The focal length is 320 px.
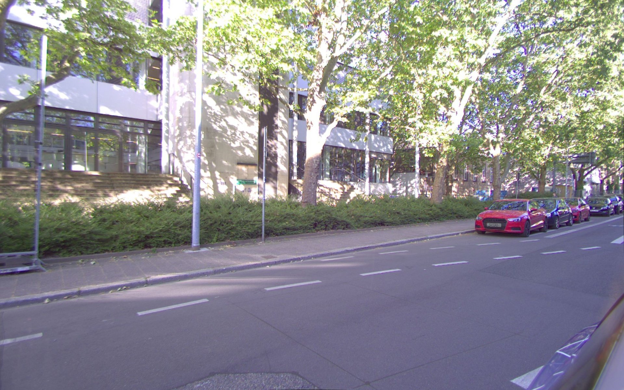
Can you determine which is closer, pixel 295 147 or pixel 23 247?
pixel 23 247

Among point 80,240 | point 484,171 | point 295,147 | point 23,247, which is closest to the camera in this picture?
point 23,247

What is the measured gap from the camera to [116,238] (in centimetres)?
722

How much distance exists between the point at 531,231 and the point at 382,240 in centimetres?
642

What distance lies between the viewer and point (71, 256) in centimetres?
654

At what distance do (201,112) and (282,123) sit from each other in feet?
38.8

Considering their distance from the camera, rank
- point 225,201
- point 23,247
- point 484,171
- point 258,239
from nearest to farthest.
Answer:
1. point 23,247
2. point 258,239
3. point 225,201
4. point 484,171

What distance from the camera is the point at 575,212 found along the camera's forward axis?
16911mm

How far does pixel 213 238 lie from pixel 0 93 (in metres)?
14.8

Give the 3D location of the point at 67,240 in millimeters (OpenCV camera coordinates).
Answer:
(-4894, 961, 6578)

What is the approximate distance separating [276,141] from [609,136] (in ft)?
113

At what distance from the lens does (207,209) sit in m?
9.27

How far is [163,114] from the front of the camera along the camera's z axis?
53.1ft

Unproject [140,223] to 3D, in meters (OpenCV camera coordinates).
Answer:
(-4.07, 0.75, 7.84)

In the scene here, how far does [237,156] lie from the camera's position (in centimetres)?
1772

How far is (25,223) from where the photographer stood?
6.47 meters

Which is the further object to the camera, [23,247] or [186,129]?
[186,129]

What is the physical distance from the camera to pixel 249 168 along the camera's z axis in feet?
59.6

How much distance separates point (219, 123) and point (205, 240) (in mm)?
9970

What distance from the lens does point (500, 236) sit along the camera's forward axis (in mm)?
11901

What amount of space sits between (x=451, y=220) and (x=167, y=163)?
47.9 ft

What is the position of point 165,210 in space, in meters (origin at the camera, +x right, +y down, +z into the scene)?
(-3.74, 0.49, 8.48)

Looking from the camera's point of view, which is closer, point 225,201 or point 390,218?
point 225,201
